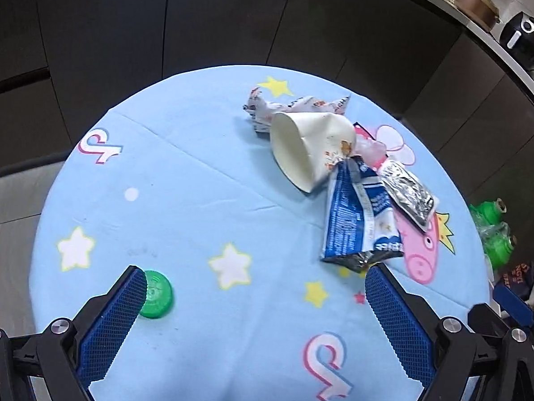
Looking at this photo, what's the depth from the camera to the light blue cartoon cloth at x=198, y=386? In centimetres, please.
I'd say 16.4 cm.
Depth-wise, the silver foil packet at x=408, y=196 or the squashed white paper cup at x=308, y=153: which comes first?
The squashed white paper cup sits closer.
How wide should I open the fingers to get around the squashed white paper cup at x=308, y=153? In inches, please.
Something like 3.5 in.
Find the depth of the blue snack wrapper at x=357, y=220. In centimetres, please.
About 24.7 cm from the camera.
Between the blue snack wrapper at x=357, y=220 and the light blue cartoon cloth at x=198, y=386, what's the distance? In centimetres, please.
About 19.9 cm apart.
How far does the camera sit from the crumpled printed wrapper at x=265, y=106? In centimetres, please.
28.3 cm, roughly.
